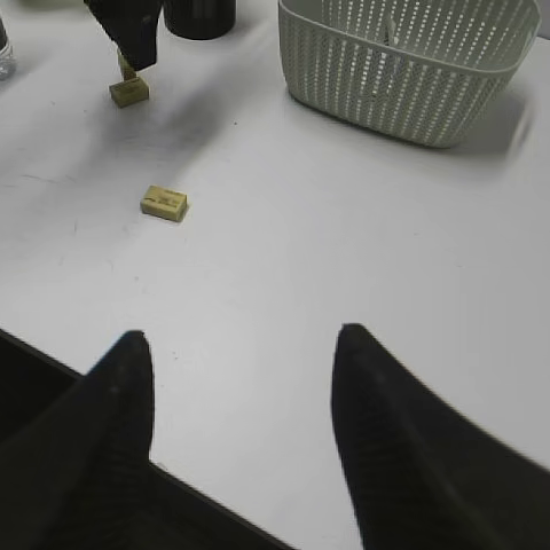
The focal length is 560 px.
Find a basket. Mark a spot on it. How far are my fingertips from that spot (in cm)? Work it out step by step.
Where the fingertips would meet: at (245, 371), depth ≈ 12.1 cm
Basket: at (410, 69), depth ≈ 43.9 cm
Forward = object depth - fingertip depth = 43.9 - 12.1 = 31.8 cm
Right of the fingertips ≈ 12.5 cm
Down from the fingertips ≈ -16.9 cm
Distance = √(forward² + right² + down²) = √(31.8² + 12.5² + (-16.9)²) = 38.1 cm
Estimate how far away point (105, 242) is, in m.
0.425
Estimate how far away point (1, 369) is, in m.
1.103
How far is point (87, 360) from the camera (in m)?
0.366
